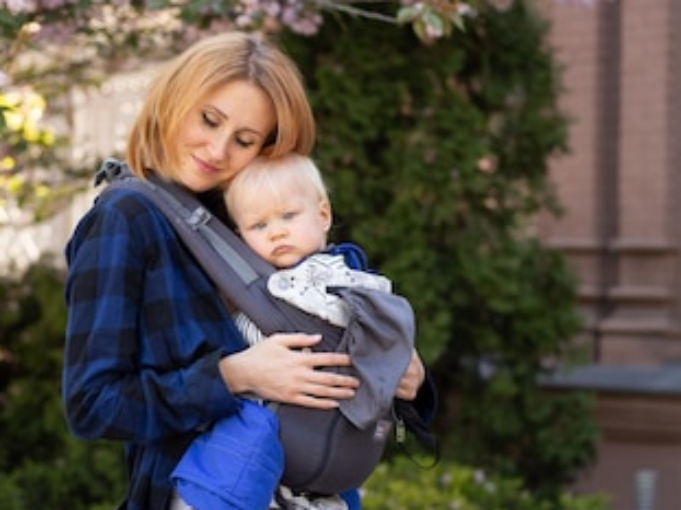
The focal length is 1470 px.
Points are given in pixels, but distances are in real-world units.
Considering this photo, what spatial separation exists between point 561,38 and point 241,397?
7.22m

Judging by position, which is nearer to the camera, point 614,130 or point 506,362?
point 506,362

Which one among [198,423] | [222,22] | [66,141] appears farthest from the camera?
[66,141]

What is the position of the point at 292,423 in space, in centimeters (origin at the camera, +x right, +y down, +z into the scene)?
(-9, 30, 260)

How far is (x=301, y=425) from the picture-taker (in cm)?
261

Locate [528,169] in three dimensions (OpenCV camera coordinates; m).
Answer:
(0.95, -0.43, 7.60)

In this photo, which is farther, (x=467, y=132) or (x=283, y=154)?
(x=467, y=132)

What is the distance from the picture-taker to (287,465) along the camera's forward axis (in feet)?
8.58

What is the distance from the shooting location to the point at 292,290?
8.74 feet

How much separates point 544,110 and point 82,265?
581 cm

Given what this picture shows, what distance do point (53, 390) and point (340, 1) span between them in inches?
102

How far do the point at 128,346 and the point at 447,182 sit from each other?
4.77m

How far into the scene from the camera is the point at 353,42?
23.3ft

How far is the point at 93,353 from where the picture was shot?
2564 millimetres

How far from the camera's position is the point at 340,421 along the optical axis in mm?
2629

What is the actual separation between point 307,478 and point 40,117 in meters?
6.09

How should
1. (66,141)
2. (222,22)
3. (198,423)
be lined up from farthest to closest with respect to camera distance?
(66,141) > (222,22) > (198,423)

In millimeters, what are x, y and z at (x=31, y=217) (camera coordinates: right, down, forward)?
(-1890, -229, 8907)

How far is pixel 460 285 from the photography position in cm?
739

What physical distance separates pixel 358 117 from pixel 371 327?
449 cm

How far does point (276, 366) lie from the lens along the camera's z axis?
101 inches

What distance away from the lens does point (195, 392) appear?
2544 mm

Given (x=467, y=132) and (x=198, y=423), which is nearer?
(x=198, y=423)
